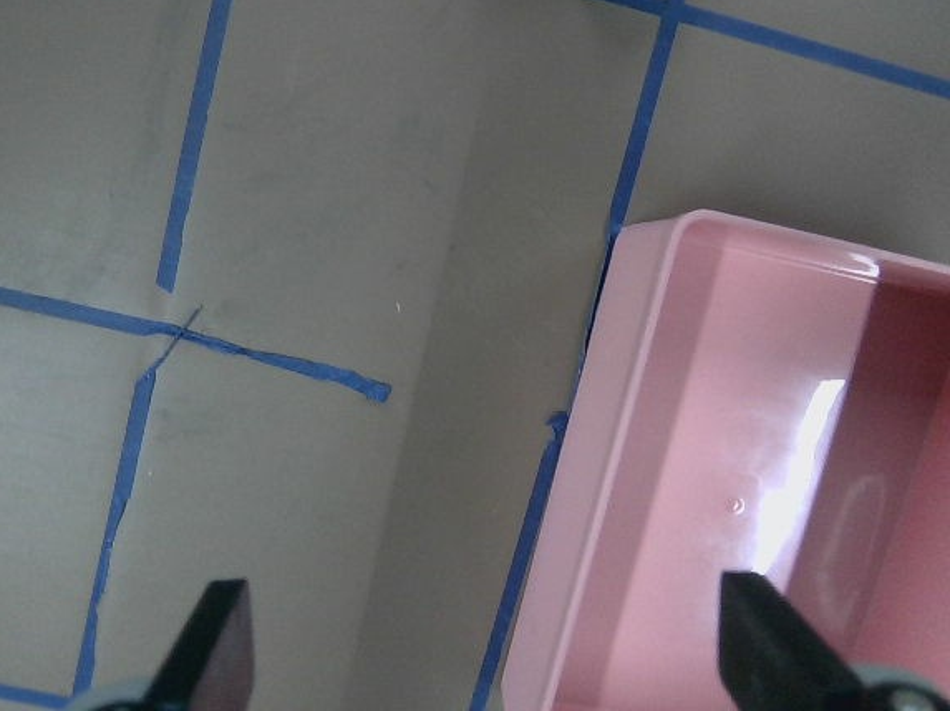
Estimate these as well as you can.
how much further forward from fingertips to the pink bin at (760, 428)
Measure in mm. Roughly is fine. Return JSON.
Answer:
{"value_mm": 295}
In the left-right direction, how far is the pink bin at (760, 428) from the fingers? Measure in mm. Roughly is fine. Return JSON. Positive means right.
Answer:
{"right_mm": 185}
